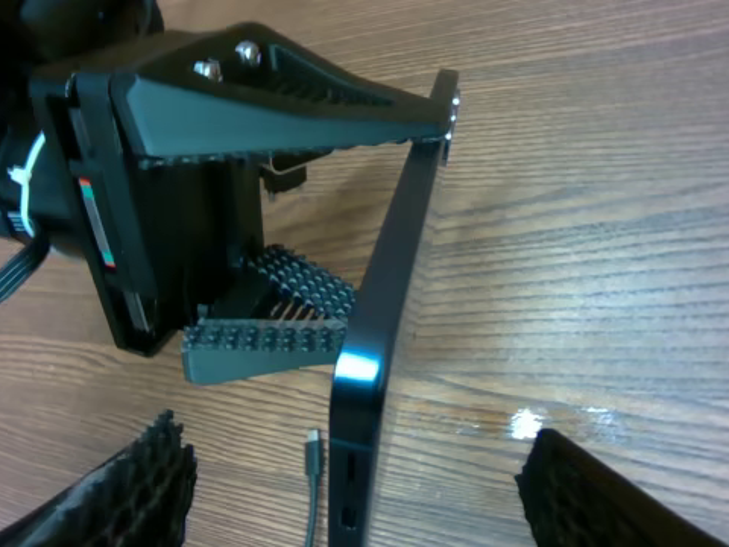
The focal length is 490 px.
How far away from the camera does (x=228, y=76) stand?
0.438 ft

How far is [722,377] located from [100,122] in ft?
0.953

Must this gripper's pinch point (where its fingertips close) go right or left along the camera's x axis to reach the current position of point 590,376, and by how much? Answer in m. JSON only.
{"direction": "right", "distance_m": 0.123}

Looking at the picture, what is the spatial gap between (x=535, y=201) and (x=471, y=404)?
12.9 cm

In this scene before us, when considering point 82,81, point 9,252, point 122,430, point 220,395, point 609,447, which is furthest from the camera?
point 9,252

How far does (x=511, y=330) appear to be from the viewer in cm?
28.9

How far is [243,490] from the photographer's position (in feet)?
1.059

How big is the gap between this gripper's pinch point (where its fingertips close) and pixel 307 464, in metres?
0.235

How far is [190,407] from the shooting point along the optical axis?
353mm

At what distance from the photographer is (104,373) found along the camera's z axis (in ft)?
1.279

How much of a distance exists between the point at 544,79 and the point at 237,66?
0.813 ft

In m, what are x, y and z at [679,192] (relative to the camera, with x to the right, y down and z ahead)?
(0.178, -0.046, 0.275)

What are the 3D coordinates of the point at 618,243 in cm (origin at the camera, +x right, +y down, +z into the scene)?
(14.5, -1.7, 27.9)

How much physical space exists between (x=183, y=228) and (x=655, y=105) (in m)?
0.281

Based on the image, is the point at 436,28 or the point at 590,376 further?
the point at 436,28

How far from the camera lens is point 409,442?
0.963 feet

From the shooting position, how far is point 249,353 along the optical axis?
16.8cm

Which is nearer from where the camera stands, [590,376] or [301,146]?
[301,146]

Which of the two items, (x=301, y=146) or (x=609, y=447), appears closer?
(x=301, y=146)

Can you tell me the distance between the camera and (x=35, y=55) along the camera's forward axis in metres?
0.177

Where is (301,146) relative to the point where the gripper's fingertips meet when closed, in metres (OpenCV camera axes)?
(-0.016, -0.067, 0.030)

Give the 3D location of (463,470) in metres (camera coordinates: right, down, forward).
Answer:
(0.057, 0.112, 0.279)

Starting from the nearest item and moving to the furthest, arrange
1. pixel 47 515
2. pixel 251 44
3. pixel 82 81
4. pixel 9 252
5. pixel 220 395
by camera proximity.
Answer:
pixel 47 515 → pixel 82 81 → pixel 251 44 → pixel 220 395 → pixel 9 252

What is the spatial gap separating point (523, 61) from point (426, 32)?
78 mm

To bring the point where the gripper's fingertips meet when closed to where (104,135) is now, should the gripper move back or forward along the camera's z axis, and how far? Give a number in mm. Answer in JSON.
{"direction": "forward", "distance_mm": 27}

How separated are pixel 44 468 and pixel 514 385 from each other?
36.5cm

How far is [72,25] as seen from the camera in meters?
0.185
